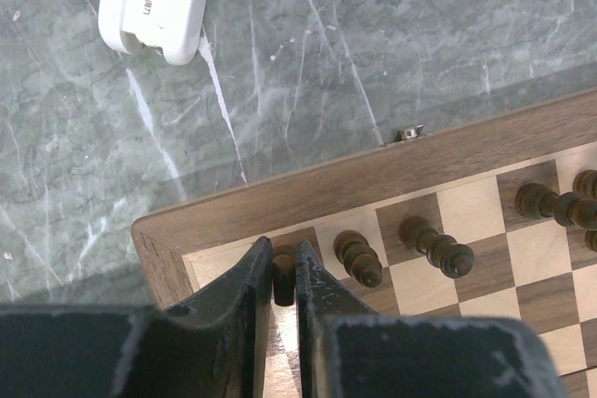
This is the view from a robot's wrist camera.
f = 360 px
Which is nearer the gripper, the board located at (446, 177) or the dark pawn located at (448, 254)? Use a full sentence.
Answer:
Comparing the dark pawn located at (448, 254) with the board located at (446, 177), the fingertips are nearer to the dark pawn.
